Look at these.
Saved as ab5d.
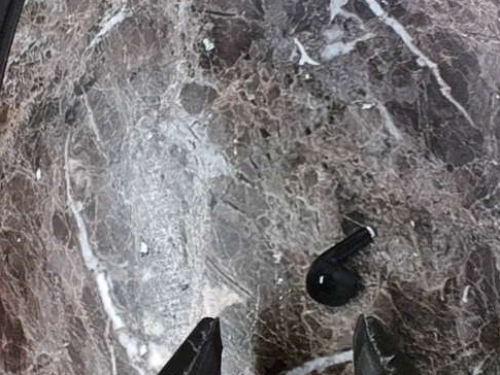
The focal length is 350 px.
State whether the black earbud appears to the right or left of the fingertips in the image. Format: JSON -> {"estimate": "right"}
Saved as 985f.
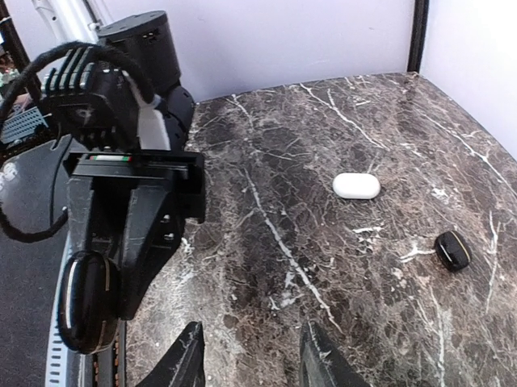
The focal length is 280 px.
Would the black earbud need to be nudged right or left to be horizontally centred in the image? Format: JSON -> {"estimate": "right"}
